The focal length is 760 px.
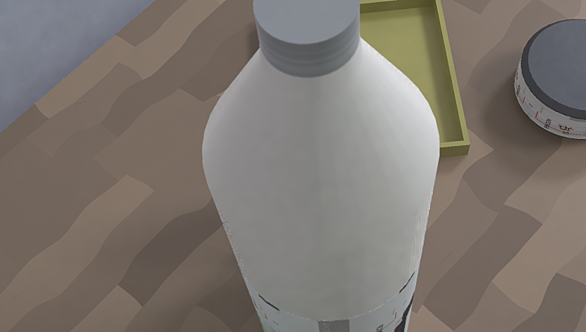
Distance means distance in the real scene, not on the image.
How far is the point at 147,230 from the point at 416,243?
271 mm

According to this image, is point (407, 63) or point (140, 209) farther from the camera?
point (407, 63)

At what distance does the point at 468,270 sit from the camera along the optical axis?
0.496 meters

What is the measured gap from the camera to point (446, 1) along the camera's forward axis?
604 millimetres

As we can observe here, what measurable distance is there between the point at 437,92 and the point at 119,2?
39.7 cm

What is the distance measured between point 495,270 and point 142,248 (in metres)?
0.237

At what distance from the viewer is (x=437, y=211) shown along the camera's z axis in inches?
20.39

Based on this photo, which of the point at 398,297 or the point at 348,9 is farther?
the point at 398,297

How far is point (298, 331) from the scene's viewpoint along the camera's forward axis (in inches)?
13.84

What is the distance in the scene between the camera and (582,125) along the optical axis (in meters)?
0.515

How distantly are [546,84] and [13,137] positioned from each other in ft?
1.278

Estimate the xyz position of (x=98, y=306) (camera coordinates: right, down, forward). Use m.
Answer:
(-0.129, 0.093, 0.504)

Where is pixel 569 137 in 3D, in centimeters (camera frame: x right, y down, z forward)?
(19.3, -2.0, 53.1)

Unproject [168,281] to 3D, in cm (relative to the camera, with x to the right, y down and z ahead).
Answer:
(-8.3, 7.7, 50.9)

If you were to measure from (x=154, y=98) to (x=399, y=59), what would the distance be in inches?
7.45

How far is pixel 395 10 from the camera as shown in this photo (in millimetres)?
600

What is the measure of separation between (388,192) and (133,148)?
34.2cm

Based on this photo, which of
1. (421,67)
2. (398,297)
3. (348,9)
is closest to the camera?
(348,9)

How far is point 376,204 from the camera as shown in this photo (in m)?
0.254

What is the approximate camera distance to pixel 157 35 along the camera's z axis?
61.0cm

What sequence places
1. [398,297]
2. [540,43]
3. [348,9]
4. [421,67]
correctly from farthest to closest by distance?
[421,67] → [540,43] → [398,297] → [348,9]

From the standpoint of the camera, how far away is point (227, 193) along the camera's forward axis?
26.6 cm

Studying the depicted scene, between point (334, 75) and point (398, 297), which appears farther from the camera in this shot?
point (398, 297)
